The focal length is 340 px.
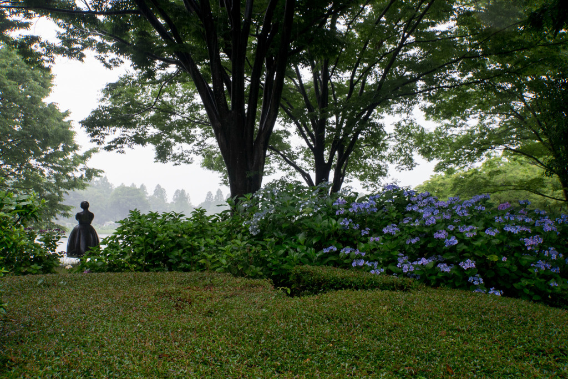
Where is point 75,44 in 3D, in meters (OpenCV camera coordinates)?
(-6.16, -4.28, 9.94)

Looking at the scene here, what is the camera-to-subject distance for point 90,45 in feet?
32.9

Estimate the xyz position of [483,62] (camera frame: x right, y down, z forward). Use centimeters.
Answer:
(580, -368, 977)

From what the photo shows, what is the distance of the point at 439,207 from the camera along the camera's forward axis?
4098 millimetres

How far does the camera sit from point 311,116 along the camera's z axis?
10281 mm

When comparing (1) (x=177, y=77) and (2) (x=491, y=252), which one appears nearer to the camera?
(2) (x=491, y=252)

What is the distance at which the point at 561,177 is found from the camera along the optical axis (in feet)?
20.3

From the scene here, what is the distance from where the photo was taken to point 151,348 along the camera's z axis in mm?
1896

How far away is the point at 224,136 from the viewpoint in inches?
308

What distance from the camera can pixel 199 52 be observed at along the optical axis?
7.79 m

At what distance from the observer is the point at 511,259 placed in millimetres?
3305

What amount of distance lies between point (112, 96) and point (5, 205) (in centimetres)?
1122

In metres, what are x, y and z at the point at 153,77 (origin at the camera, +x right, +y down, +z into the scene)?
(-3.79, -3.25, 9.79)

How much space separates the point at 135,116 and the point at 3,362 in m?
11.5

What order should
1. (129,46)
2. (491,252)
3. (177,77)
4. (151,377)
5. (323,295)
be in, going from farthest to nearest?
(177,77) → (129,46) → (491,252) → (323,295) → (151,377)

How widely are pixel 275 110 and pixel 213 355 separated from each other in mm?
6779

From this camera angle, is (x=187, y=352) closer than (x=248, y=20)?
Yes

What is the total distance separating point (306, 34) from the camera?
293 inches

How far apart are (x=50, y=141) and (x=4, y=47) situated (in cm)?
729

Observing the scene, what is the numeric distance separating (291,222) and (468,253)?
2060mm

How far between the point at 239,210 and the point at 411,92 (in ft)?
23.4

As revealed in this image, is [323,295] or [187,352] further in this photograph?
[323,295]

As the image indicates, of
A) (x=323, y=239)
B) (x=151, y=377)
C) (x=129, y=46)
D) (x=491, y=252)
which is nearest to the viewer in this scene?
(x=151, y=377)
